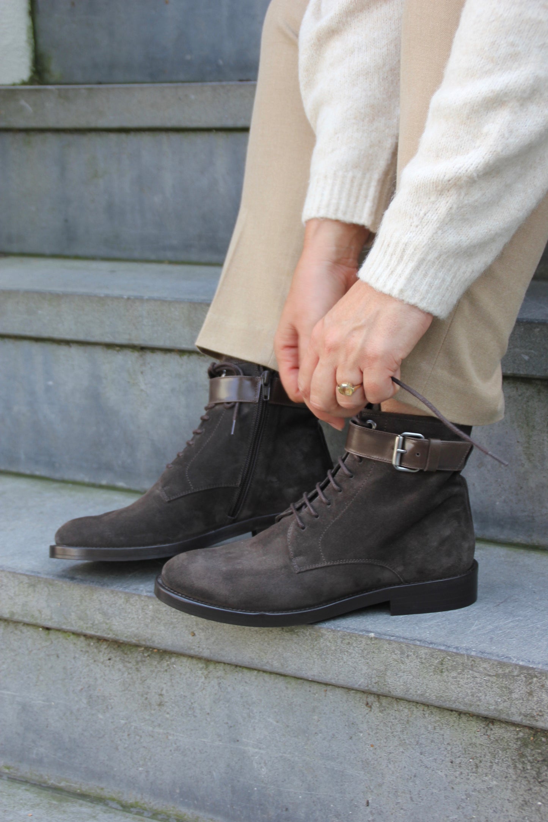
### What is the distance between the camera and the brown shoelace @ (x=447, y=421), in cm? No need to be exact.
It's roughly 84cm from the lens.

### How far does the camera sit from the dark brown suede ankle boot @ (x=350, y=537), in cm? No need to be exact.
It's roughly 90cm from the lens.

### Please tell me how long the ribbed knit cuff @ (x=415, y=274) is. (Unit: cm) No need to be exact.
It's 8cm long.

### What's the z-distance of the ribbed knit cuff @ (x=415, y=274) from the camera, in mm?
That's 776mm.

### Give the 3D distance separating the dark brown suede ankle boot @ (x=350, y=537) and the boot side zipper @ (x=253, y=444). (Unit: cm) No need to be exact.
~17cm

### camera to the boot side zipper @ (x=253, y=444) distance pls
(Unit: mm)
Depth: 1031mm.

